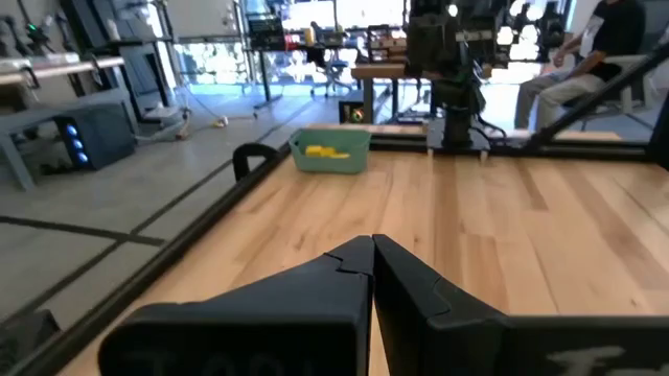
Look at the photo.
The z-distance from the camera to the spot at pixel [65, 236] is 213.2 centimetres.
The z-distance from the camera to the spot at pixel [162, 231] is 212.7 centimetres.
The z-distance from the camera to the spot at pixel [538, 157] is 68.4 centimetres.
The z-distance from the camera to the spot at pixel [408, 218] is 50.8 centimetres.
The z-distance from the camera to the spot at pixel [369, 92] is 207.3 centimetres.
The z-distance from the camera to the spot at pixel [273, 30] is 430.0 centimetres.
